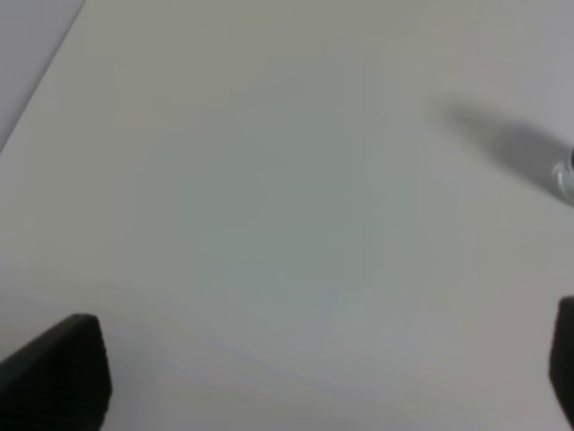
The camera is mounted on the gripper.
Input: what is distance of the spot at pixel [169, 289] to the camera
(in cm)
Output: 34.9 centimetres or so.
Input: Find the distance between the spot at pixel [422, 377] and the camera. (in cm)
Output: Maybe 32.1 centimetres.
Input: Tell me the distance between the camera and the spot at pixel [220, 86]. (in cm)
Output: Depth: 47.1 centimetres.
Input: What's the range from the camera to the spot at pixel [154, 273]? (in cm)
Output: It's about 35.6 centimetres away.
Input: Who's farther from the camera here, the spot at pixel [204, 330] or the spot at pixel [359, 103]?
Output: The spot at pixel [359, 103] is farther.
Input: Has the spot at pixel [446, 237] got more than 80 centimetres of space between it and the camera?
Output: No.
